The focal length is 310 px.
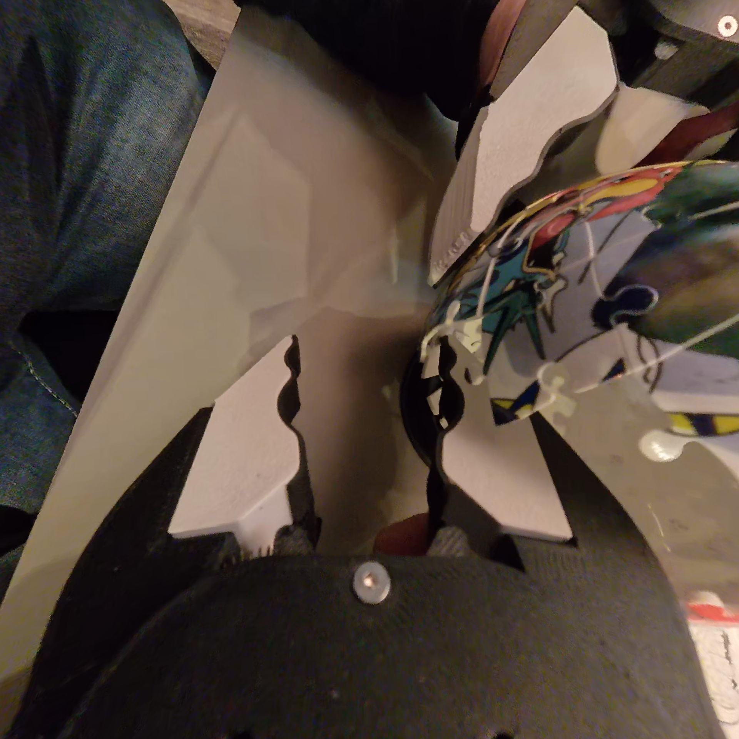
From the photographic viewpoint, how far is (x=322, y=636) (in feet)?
0.144

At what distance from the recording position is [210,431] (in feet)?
0.269

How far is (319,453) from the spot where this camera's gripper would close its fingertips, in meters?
0.060

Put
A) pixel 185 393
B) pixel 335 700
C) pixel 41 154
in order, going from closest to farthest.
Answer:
1. pixel 335 700
2. pixel 185 393
3. pixel 41 154

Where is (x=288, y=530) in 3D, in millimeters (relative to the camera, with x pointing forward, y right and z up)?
(60, -16, -31)

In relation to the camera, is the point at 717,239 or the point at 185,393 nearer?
the point at 717,239

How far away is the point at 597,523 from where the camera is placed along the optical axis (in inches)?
2.46

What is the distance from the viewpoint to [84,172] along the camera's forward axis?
18.9cm

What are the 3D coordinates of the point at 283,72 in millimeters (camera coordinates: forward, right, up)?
(204, -57, 196)

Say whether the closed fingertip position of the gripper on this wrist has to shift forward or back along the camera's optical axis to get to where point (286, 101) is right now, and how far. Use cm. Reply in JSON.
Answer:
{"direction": "forward", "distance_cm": 4.6}

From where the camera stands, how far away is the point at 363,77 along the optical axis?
0.728 ft

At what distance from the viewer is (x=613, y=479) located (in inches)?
2.40

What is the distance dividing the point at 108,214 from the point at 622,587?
29.9cm

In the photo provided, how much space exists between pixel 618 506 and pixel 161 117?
309 millimetres

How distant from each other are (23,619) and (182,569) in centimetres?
11.1

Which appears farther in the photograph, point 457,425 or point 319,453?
point 319,453

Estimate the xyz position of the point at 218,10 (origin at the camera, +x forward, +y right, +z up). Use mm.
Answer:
(1083, -529, 1255)

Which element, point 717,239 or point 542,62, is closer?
point 717,239

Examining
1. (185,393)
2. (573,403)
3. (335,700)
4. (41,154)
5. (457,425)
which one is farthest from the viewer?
(41,154)

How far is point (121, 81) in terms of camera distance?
0.192 meters

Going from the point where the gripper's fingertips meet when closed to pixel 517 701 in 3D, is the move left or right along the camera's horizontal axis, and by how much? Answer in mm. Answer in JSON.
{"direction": "right", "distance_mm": 18}

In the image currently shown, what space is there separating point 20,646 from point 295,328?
0.489 ft

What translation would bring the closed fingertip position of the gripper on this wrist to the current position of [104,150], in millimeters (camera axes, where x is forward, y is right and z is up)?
(40, -165, 121)

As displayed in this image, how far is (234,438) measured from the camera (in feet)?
0.264

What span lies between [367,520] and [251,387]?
0.086 m

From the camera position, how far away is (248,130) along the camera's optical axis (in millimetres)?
185

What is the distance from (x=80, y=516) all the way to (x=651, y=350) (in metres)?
0.180
